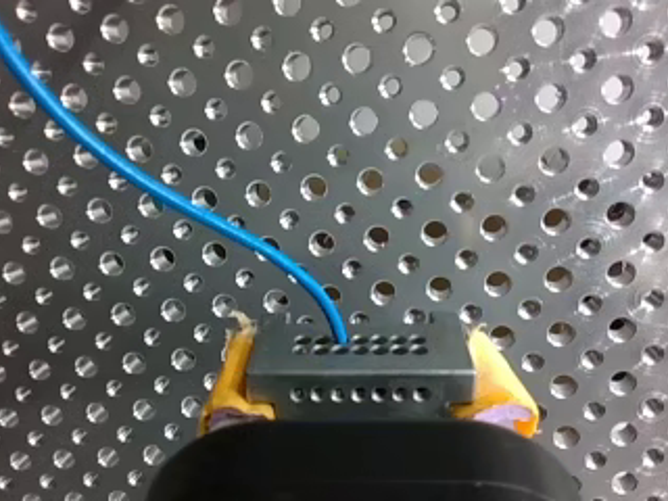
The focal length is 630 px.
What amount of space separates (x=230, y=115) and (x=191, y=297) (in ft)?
0.225

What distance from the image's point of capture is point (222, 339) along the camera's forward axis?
23.8 cm

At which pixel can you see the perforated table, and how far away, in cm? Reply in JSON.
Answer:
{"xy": [581, 157], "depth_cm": 20.4}

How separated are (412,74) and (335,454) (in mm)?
153

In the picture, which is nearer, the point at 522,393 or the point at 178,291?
the point at 522,393

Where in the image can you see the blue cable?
(163, 199)

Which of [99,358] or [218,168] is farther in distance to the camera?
[99,358]

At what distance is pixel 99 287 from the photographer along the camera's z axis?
0.241 metres

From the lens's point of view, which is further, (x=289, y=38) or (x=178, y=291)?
(x=178, y=291)

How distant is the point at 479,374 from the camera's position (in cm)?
12.4

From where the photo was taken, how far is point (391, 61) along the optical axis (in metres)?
0.205

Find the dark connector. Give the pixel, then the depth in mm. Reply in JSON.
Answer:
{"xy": [360, 366], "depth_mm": 118}

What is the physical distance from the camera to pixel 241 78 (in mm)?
215

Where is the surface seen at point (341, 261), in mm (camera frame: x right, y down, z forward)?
(3, 4, 224)

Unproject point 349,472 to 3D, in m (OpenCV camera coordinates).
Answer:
(0.002, 0.028, 0.077)

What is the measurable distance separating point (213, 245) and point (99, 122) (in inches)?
2.30

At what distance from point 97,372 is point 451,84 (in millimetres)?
173

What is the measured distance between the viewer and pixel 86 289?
242 mm

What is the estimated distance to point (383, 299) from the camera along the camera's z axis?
8.93 inches

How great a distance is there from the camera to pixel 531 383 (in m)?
0.224
